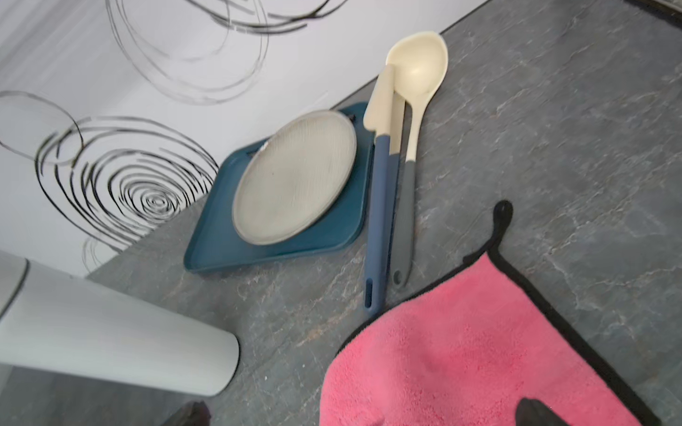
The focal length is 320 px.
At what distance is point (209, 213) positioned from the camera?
21.09 inches

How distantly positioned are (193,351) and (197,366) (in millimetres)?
15

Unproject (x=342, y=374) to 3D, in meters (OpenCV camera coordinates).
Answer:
(0.002, 0.124, 0.250)

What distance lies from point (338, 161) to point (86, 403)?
48.1 centimetres

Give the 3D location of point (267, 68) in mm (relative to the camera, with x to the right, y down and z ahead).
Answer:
(-110, -203, 506)

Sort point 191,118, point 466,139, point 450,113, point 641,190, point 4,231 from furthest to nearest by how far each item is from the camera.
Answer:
point 4,231 > point 191,118 > point 450,113 > point 466,139 > point 641,190

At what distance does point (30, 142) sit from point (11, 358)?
1.500 ft

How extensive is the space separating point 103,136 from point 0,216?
277 millimetres

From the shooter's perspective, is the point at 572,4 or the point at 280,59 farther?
the point at 280,59

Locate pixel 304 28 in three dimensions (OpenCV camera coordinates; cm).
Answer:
(-5.0, -24.5, 47.5)

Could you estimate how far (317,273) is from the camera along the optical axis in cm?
35.3

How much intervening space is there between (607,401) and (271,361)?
0.281 m

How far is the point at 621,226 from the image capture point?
218mm

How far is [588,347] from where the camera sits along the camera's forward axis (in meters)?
0.192

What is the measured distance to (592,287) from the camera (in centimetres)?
20.9

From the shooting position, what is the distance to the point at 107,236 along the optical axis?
685 millimetres

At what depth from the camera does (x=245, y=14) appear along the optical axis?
0.459 m

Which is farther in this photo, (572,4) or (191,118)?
(191,118)

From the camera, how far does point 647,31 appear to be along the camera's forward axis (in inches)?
11.34

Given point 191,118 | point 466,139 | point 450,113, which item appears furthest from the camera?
point 191,118

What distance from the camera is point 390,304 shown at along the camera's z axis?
28.5cm

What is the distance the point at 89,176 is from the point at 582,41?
753 millimetres
